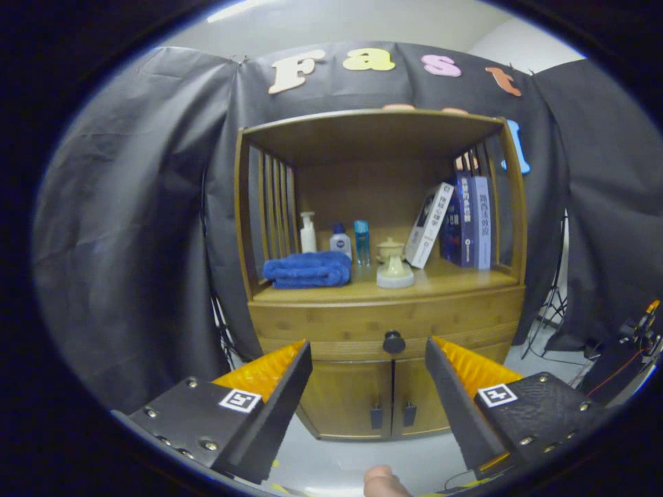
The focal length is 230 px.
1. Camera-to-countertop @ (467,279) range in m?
0.398 metres
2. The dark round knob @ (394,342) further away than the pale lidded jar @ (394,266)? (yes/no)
no
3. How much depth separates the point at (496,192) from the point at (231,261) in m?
0.380 metres
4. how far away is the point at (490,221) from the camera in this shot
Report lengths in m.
0.440 metres
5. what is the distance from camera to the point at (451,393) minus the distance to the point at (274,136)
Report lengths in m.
-0.350 metres
